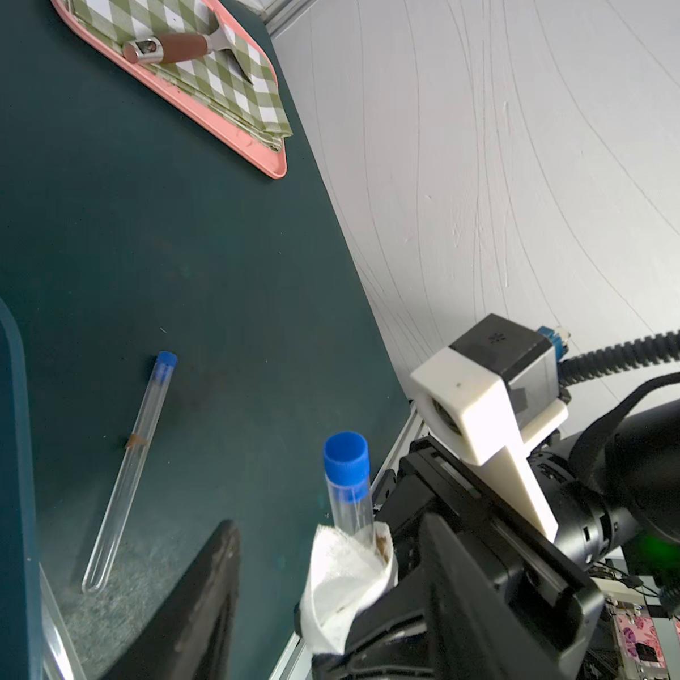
which way should the gripper go, right or left, to line up with the blue-capped test tube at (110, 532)?
=> Left.
Is the white cloth at (352, 574) farther than 10 centimeters from the gripper's fingertips by straight-line distance?
=> No.
compared to the blue-capped test tube, is the white cloth at (352, 574) closer to or farther from the camera?
=> Closer.
